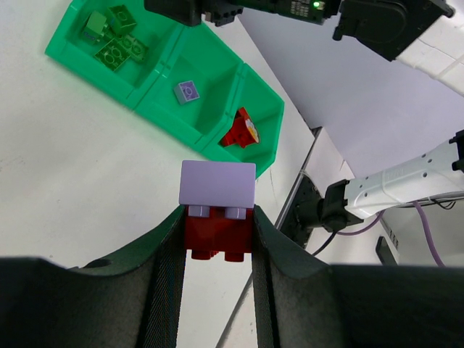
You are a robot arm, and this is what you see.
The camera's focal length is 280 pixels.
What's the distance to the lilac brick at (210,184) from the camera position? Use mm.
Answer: Depth: 117 mm.
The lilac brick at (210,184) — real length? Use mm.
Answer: Looks like 31 mm.
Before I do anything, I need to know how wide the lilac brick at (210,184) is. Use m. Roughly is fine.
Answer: Probably around 0.02 m.
